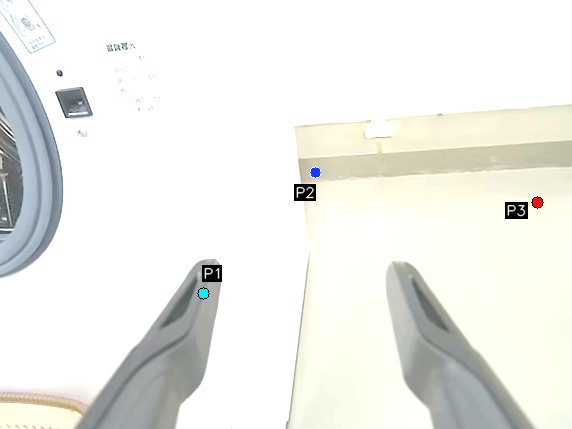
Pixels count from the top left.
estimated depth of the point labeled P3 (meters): 0.91
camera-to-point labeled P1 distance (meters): 0.09
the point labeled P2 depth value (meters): 1.09
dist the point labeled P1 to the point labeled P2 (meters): 1.01
